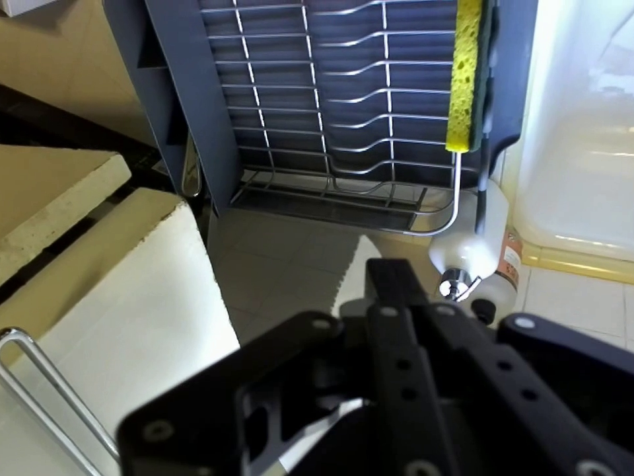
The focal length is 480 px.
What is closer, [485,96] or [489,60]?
[489,60]

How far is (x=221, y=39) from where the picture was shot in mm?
575

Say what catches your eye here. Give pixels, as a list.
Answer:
- sheet [353,271]

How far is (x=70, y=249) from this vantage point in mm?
298

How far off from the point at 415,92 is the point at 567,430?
0.489 m

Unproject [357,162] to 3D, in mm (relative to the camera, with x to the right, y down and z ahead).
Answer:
(51, -95, 613)

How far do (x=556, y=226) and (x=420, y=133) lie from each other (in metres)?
0.258

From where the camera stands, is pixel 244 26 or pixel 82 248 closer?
pixel 82 248

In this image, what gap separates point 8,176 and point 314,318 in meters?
0.312

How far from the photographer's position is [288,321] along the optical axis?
4.75 inches

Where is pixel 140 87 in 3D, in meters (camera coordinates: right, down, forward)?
(-0.196, -0.167, 0.533)

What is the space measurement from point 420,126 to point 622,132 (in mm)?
330

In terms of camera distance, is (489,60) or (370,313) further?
(489,60)

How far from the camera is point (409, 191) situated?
0.609 meters

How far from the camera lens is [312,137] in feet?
2.025

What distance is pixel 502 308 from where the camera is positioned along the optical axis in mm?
573

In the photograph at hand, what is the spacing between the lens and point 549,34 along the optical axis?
511 millimetres

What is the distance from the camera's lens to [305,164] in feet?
2.136
